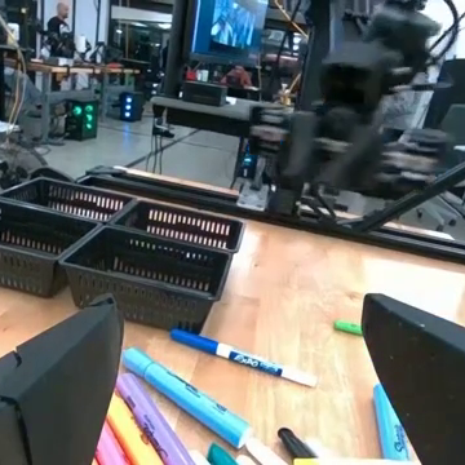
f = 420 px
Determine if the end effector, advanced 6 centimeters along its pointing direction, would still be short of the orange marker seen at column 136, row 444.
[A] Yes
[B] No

A

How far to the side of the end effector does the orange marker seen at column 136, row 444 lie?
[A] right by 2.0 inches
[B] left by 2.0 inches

B

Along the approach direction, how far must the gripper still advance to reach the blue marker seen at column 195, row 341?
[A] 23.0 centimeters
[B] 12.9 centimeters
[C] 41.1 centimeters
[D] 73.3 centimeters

A

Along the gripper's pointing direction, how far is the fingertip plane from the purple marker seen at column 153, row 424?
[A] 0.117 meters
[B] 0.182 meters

A

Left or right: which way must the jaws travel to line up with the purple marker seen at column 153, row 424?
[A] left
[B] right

A

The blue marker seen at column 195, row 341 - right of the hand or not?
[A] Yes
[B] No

B

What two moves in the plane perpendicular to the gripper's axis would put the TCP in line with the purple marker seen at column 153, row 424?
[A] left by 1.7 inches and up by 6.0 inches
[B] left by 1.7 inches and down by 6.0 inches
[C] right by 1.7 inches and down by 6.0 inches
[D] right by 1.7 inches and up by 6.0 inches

B

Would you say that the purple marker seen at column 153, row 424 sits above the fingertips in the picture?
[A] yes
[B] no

B

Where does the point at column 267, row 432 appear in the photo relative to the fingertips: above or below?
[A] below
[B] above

A

